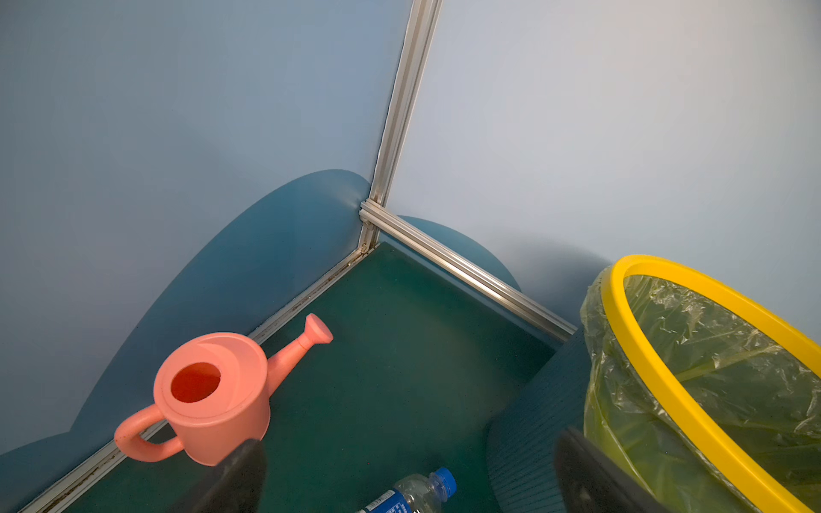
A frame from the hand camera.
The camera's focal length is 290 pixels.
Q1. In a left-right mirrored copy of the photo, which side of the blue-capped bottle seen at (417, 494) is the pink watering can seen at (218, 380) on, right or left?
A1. right

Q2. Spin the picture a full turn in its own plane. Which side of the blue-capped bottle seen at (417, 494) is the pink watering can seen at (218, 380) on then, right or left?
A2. left

